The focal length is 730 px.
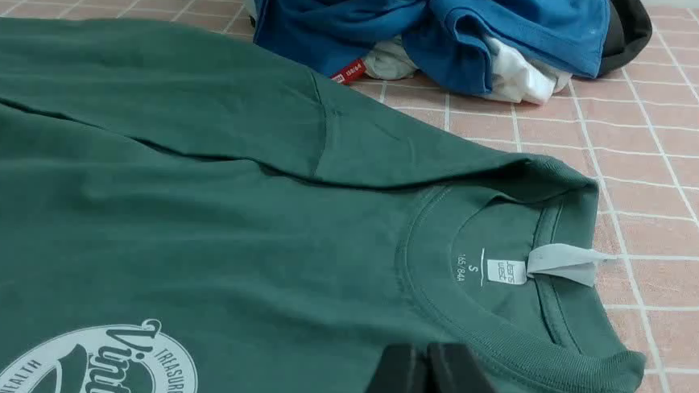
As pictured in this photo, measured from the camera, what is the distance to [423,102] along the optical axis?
535mm

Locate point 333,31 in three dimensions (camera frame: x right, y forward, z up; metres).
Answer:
(-0.011, 0.523, 0.117)

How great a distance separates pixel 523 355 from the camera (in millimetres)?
317

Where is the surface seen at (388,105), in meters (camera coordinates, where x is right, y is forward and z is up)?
(0.028, 0.529, 0.066)

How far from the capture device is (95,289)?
35.4cm

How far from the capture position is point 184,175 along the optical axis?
1.396 ft

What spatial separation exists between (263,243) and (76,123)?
15.4 cm

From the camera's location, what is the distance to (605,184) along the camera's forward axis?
0.449m

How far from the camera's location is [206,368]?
0.315 metres

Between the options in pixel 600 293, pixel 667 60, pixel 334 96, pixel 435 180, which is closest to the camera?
pixel 600 293

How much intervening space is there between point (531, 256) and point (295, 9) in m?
0.260

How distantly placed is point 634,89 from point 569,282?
266 mm

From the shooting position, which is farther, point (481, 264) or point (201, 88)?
point (201, 88)

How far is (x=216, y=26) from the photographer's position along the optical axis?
639 millimetres

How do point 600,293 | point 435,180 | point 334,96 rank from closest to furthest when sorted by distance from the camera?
point 600,293 < point 435,180 < point 334,96

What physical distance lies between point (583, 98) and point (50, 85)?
1.247 feet

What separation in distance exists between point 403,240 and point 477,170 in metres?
0.063

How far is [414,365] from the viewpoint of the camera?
104 millimetres

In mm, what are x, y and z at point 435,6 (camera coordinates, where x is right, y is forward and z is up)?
(60, 512, 134)

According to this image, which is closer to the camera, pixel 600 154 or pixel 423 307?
pixel 423 307

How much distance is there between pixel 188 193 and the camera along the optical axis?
41.0cm

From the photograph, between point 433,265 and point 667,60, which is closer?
point 433,265

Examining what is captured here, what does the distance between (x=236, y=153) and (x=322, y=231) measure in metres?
0.089
